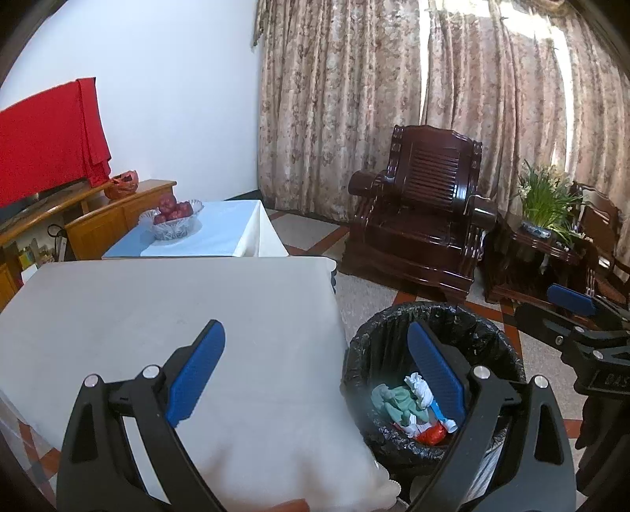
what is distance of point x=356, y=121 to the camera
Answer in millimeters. 1841 mm.
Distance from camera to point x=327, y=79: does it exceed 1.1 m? Yes.
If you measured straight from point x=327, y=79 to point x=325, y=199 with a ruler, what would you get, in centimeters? 119.4 cm.
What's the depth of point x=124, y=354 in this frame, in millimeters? 327 mm.
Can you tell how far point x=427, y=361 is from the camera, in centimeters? 9.0 cm.
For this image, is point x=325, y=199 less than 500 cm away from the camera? Yes.
